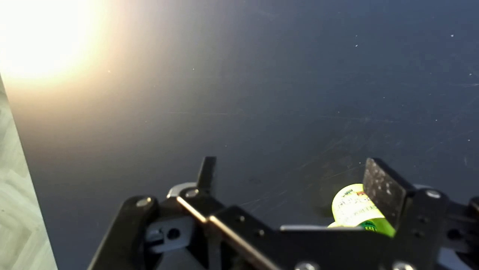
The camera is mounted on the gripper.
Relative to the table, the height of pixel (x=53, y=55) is 0.0 cm.
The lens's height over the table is 41.8 cm.
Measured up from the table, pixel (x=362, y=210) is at 7.6 cm.
